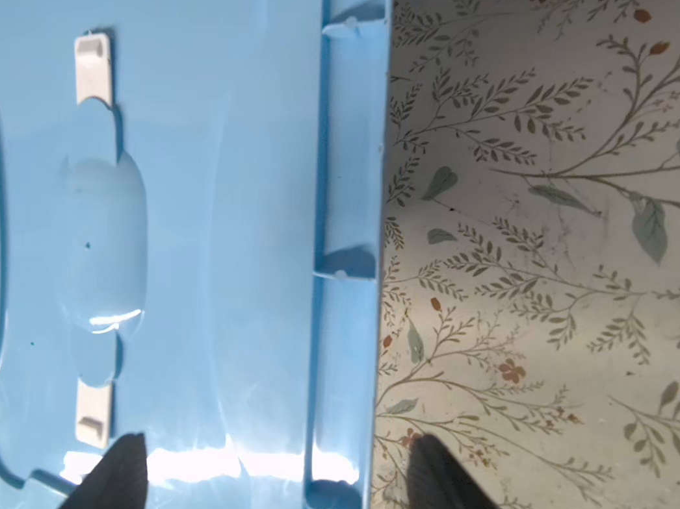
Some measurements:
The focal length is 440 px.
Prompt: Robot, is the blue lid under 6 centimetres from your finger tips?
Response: no

